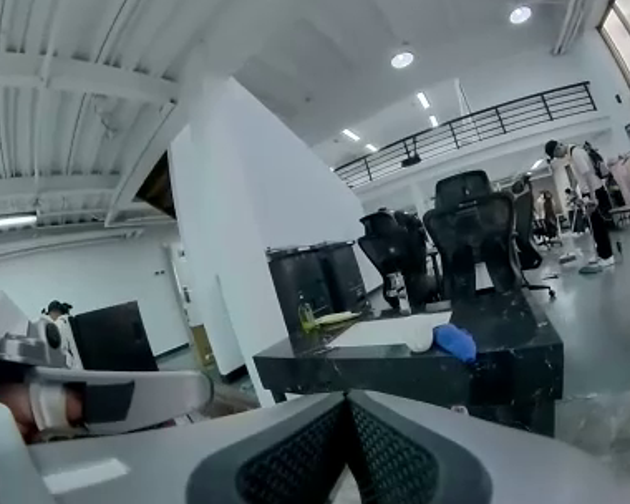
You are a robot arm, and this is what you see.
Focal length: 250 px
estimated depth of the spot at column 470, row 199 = 1.14 m
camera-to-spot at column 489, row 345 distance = 0.47 m
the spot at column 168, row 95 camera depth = 1.69 m
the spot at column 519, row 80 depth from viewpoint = 4.10 m
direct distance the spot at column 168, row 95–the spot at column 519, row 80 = 6.91 m
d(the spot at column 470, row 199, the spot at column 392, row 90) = 5.90 m
